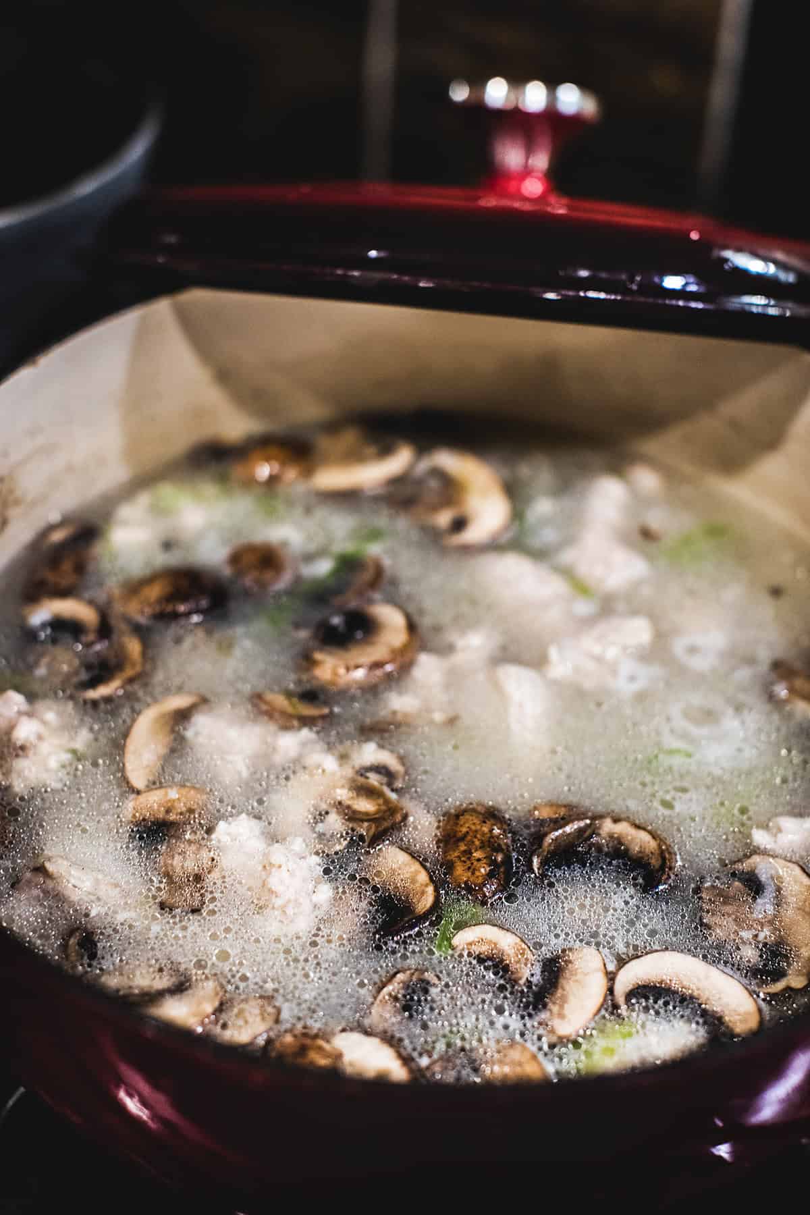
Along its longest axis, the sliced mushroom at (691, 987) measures 38 millimetres.
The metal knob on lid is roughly 41 millimetres across.
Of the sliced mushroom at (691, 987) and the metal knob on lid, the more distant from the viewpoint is the metal knob on lid.
